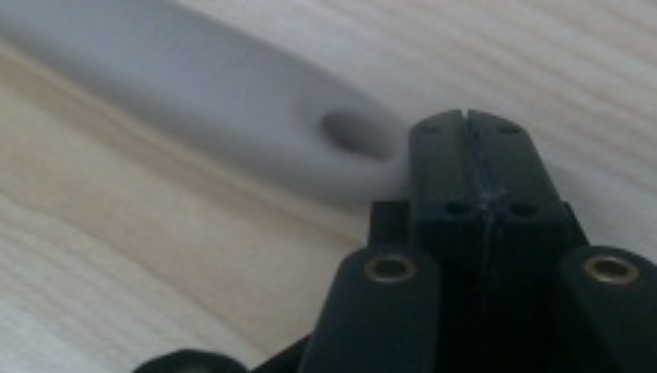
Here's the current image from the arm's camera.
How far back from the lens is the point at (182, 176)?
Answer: The point at (182, 176) has a depth from the camera of 12.4 cm.
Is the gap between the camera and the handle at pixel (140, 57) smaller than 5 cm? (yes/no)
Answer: no
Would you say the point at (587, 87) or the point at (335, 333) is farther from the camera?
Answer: Comparing the point at (587, 87) with the point at (335, 333), the object at greater depth is the point at (587, 87).
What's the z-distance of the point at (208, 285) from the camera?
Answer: The depth of the point at (208, 285) is 11.4 cm.
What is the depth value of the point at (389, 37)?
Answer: The estimated depth of the point at (389, 37) from the camera is 13.0 cm.
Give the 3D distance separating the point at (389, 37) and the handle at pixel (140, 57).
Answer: The estimated distance from the handle at pixel (140, 57) to the point at (389, 37) is 4.9 cm.
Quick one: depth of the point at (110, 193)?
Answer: Looking through the camera, the point at (110, 193) is about 12.5 cm away.
